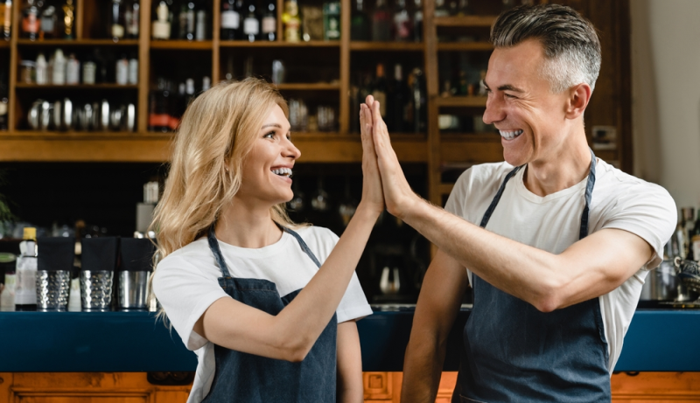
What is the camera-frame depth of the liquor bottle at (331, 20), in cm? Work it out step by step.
Opposite edges: (331, 1), (331, 39)
True size parallel to the image plane ~ 23.2 cm
Apparent size = 39 - 1 = 38 px
Focal length ~ 620 px
Depth = focal length * true size / apparent size = 620 * 23.2 / 38 = 378.5 cm
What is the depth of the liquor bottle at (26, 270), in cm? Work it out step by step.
Opposite edges: (27, 227), (25, 304)
True size parallel to the image plane ~ 21.7 cm
Apparent size = sqrt((27 - 25)**2 + (304 - 227)**2) = 77 px
Depth = focal length * true size / apparent size = 620 * 21.7 / 77 = 174.7 cm
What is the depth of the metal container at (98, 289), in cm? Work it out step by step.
Opposite edges: (97, 270), (97, 309)
True size parallel to the image plane ~ 10.7 cm
Apparent size = 309 - 270 = 39 px
Depth = focal length * true size / apparent size = 620 * 10.7 / 39 = 170.1 cm
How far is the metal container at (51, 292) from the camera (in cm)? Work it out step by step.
Opposite edges: (54, 270), (53, 309)
True size parallel to the image plane ~ 10.8 cm
Apparent size = sqrt((54 - 53)**2 + (309 - 270)**2) = 39 px
Depth = focal length * true size / apparent size = 620 * 10.8 / 39 = 171.7 cm
